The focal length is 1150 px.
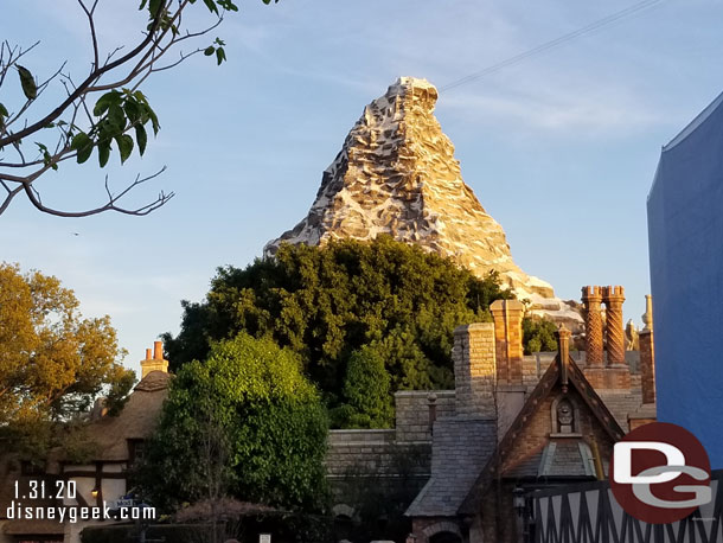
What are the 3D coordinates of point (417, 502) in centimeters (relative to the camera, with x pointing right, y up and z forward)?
(147, -603, 3000)

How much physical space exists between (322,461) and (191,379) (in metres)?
4.93

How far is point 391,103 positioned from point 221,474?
161 ft

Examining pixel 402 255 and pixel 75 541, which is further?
pixel 402 255

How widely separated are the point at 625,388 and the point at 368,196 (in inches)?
1585

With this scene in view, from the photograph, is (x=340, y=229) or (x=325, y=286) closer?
(x=325, y=286)

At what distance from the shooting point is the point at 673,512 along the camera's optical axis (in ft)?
33.0

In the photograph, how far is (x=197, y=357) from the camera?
177ft

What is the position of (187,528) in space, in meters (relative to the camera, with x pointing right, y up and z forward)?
(-5.03, -7.43, 33.22)

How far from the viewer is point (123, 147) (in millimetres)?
5551

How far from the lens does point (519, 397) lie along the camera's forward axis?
103 ft

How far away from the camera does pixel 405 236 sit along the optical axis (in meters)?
70.2

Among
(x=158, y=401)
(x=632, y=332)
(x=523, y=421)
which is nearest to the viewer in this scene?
(x=523, y=421)

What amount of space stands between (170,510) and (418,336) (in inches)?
672

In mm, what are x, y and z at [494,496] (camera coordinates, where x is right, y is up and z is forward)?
(3424, -5767, 29438)

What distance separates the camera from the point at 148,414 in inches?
1863

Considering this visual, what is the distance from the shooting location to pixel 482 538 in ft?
95.7

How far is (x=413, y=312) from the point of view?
5078 centimetres

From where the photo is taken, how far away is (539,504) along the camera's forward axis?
19.2 m

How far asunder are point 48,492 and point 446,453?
20789 millimetres

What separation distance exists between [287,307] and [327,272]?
2.72 metres

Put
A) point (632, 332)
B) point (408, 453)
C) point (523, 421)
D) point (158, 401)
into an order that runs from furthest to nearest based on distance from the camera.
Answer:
point (632, 332), point (158, 401), point (408, 453), point (523, 421)

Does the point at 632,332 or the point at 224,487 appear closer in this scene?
the point at 224,487
